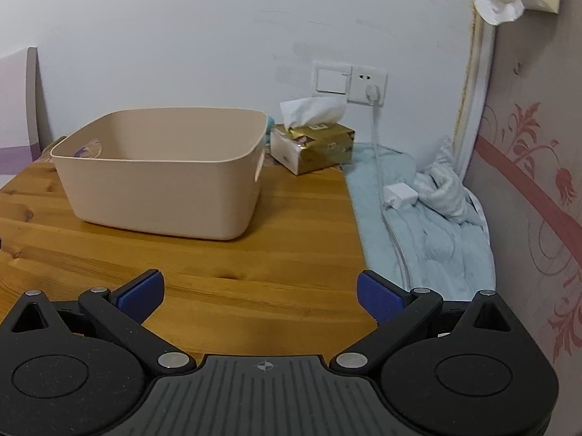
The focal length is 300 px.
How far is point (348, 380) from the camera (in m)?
0.051
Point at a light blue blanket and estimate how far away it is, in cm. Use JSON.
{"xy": [421, 234], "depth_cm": 49.6}
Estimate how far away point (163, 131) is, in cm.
49.8
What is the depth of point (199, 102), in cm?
69.7
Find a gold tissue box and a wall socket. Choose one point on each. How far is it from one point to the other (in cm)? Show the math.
Gold tissue box: at (312, 151), depth ≈ 51.4 cm
Wall socket: at (369, 84), depth ≈ 63.4 cm
Gap in the image plane ≈ 24.3 cm
Depth gap = 63.4 - 51.4 = 12.0 cm
Straight-line distance = sqrt(gap in the image plane^2 + depth gap^2) = sqrt(24.3^2 + 12.0^2) = 27.1 cm
